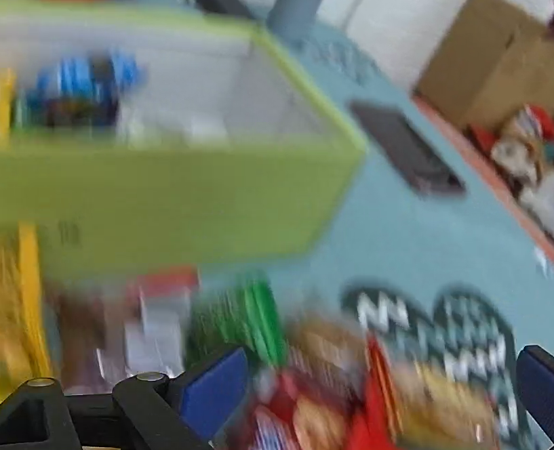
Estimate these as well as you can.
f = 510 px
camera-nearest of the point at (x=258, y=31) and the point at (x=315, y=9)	The point at (x=258, y=31).
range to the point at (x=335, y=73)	25 inches.
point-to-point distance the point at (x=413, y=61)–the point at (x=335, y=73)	15 inches.
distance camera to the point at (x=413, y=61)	37 inches.
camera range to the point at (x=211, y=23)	14 inches.
